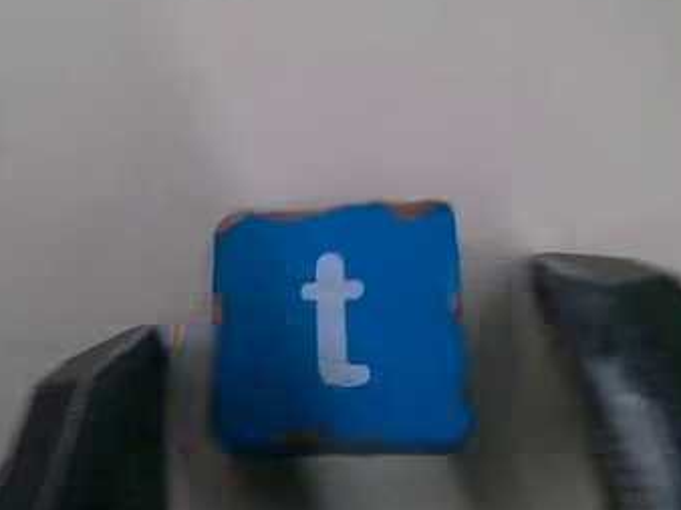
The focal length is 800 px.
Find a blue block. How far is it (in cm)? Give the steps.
Position in the image: (337, 303)
Edge pixels: (217, 334), (460, 324)
Size in pixels = √((460 - 217)² + (334 - 324)²) = 243 px
True size ≈ 2.9 cm
Depth = focal length · true size / size in pixels = 800 · 2.9 / 243 = 9.5 cm
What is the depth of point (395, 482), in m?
0.100
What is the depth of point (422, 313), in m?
0.095
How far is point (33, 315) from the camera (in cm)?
11.5
